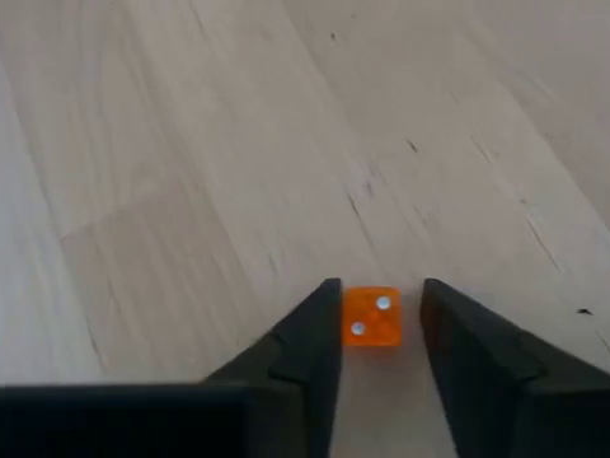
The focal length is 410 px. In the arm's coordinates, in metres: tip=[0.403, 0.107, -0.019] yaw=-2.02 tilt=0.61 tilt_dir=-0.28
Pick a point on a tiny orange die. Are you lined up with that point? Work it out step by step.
Tiny orange die: pixel (371, 317)
Where the gripper would land if lowered vertically: (388, 297)
Gap right in the image ~ -0.004 m
Gap up in the image ~ -0.006 m
Image right, in the arm's axes = (cos(yaw), sin(yaw)) = (cos(-2.02), sin(-2.02)) = (-0.434, -0.901)
Image up, in the arm's axes = (-sin(yaw), cos(yaw)) = (0.901, -0.434)
Move = gap right * image right + gap up * image up = -0.004 * (-0.434, -0.901) + (-0.006) * (0.901, -0.434) = (-0.004, 0.006) m
Goal = tip + move = (0.403, 0.107) + (-0.004, 0.006) = (0.399, 0.113) m
Distance to move = sqrt((-0.004)**2 + 0.006**2) = 0.007 m
Lined up (within 0.02 m)? 0.007 < 0.02, so yes
